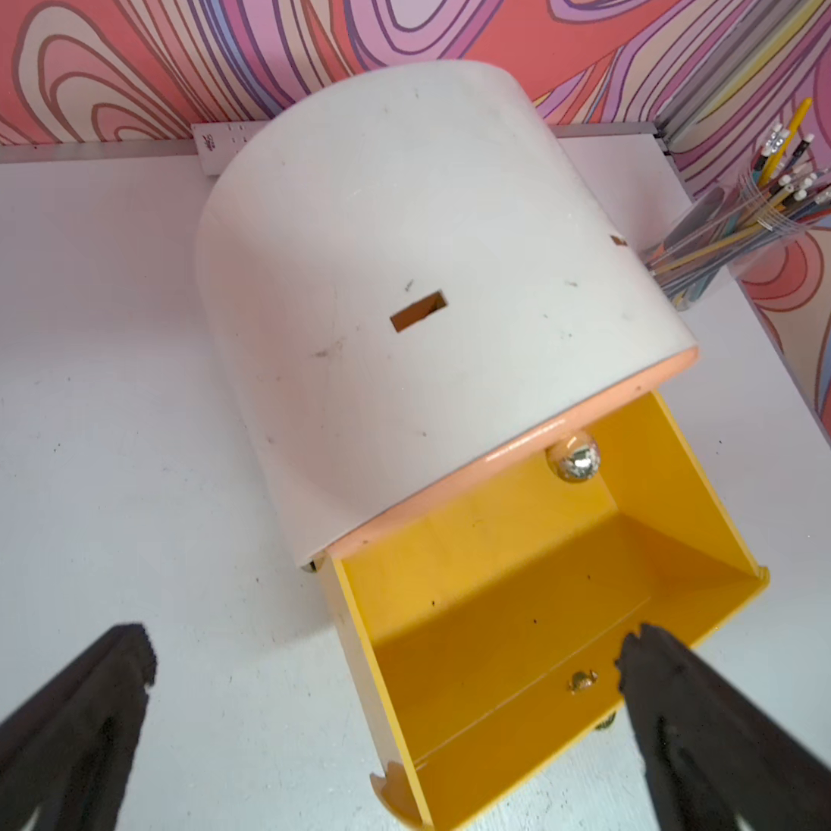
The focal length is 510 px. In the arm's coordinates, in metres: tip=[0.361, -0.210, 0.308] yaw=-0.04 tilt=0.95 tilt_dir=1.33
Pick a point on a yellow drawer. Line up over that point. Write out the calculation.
Yellow drawer: at (498, 598)
Where the gripper would land: (265, 640)
Error right in the image: about 0.132 m
Error up in the image: about 0.022 m
Image right, in the arm's axes = (cos(yaw), sin(yaw)) = (cos(-0.04), sin(-0.04)) = (0.999, -0.040)
Image up, in the arm's axes = (-sin(yaw), cos(yaw)) = (0.040, 0.999)
Move = error right * image right + error up * image up = 0.132 * (0.999, -0.040) + 0.022 * (0.040, 0.999) = (0.133, 0.017) m
New position = tip + move = (0.361, -0.210) + (0.133, 0.017) = (0.494, -0.193) m
Distance to move = sqrt(0.133^2 + 0.017^2) = 0.134 m
Already lined up (within 0.02 m)? 0.134 >= 0.02, so no
